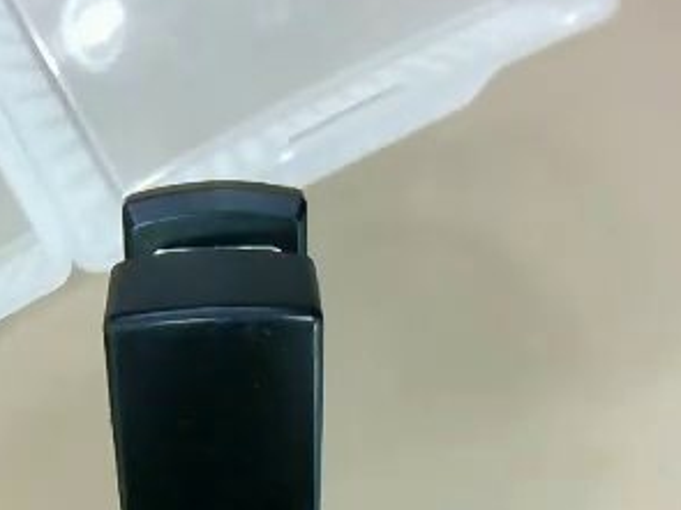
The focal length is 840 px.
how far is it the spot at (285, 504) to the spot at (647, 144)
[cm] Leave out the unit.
32.2

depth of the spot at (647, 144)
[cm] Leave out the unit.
37.5

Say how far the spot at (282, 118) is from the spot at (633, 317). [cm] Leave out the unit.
19.2

